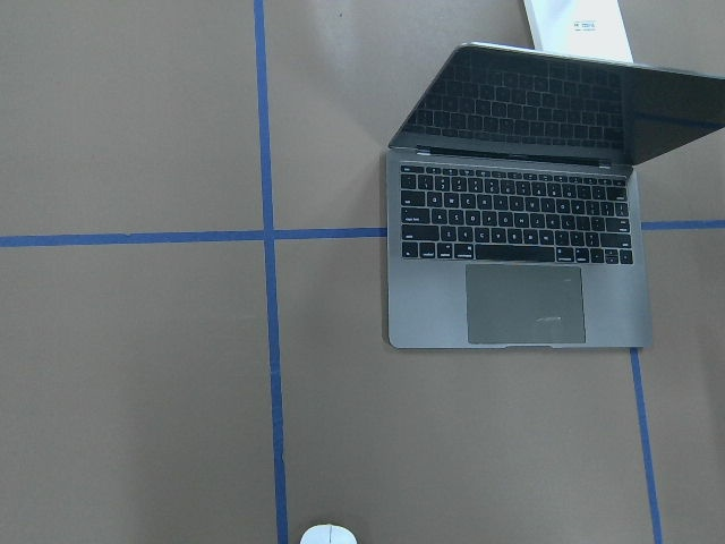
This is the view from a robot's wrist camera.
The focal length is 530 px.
measured depth of the spot at pixel (x=159, y=229):
513 mm
the spot at pixel (x=497, y=523) depth:
534 mm
range to the spot at pixel (x=162, y=219):
515 mm
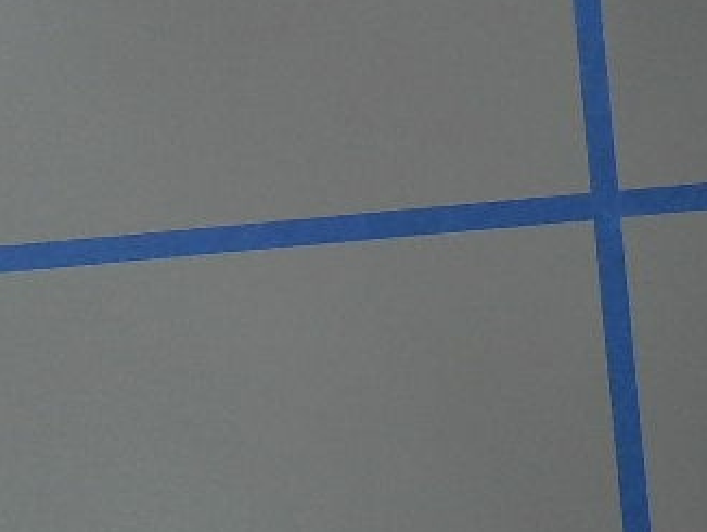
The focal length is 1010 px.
measured depth of the spot at pixel (x=567, y=331):
380 mm
the spot at pixel (x=447, y=476) depth:
381 mm
range to the spot at pixel (x=410, y=148):
379 mm
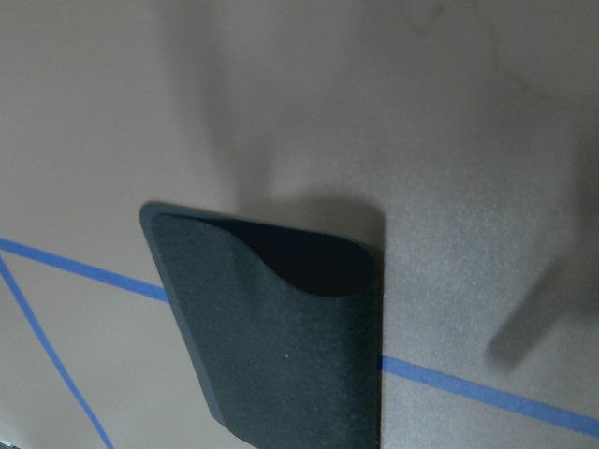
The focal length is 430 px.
measured depth of the spot at pixel (x=514, y=272):
123 mm
the spot at pixel (x=115, y=292) depth:
216 mm
range to the spot at pixel (x=454, y=170):
112 mm
